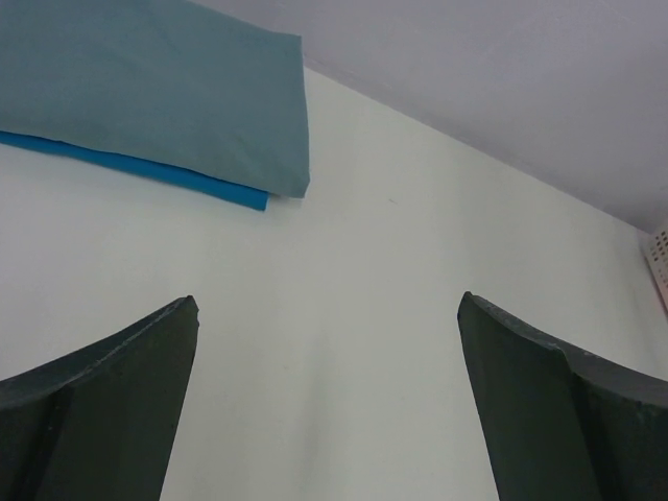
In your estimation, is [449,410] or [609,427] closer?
[609,427]

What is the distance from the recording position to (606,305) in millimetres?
628

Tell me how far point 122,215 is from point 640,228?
0.838 metres

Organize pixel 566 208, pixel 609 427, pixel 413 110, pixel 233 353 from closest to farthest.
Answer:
pixel 609 427, pixel 233 353, pixel 413 110, pixel 566 208

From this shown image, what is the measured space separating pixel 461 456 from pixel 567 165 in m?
0.515

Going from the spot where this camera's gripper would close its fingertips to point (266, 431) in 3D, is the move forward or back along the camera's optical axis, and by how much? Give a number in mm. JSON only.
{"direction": "forward", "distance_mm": 192}

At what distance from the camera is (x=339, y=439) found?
363 millimetres

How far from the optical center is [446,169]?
62.2cm

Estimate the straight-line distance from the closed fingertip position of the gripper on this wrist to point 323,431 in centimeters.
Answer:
24.6

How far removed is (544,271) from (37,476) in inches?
24.71

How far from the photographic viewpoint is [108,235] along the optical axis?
14.32 inches

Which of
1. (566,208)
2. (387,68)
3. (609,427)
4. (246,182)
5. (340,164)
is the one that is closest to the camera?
(609,427)

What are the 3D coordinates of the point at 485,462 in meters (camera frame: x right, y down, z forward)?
(0.140, 0.195, 0.412)

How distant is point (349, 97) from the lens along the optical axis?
607 millimetres

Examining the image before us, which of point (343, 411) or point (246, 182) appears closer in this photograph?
point (343, 411)

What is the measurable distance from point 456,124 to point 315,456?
20.12 inches

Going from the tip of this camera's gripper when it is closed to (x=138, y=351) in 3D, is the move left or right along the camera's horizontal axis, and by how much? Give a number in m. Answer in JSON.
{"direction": "left", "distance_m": 0.042}

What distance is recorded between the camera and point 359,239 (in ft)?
1.587

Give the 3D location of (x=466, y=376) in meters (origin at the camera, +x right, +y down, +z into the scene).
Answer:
(0.133, 0.127, 0.453)

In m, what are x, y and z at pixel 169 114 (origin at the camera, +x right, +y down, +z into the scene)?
(-0.141, -0.117, 0.388)

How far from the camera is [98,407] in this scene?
0.278 ft

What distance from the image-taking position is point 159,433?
11.4 centimetres

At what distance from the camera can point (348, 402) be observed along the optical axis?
382 mm

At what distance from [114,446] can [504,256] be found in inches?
21.93

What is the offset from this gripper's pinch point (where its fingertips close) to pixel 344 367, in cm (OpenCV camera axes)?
(1.1, 8.4, 24.8)

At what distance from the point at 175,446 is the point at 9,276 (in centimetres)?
16.8

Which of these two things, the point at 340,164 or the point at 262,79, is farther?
the point at 340,164
